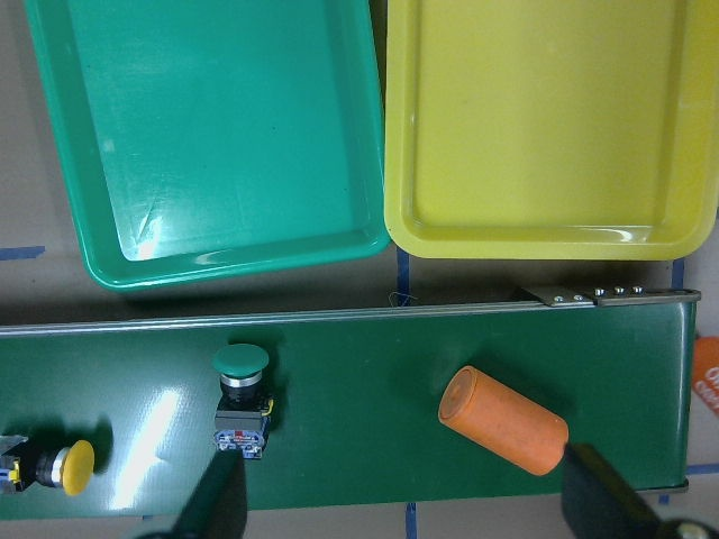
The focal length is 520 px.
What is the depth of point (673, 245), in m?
0.413
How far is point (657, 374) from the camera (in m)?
0.387
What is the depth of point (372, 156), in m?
0.408
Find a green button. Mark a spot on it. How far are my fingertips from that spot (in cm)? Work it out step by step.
Where the fingertips would meet: pixel (400, 457), depth ≈ 16.0 cm
Green button: pixel (238, 359), depth ≈ 37.0 cm
Forward = object depth - fingertip depth = 37.0 - 16.0 = 21.0 cm
Right of the fingertips ≈ -9.9 cm
Down from the fingertips ≈ 0.6 cm
Straight-line distance = sqrt(forward^2 + right^2 + down^2) = sqrt(21.0^2 + (-9.9)^2 + 0.6^2) = 23.2 cm
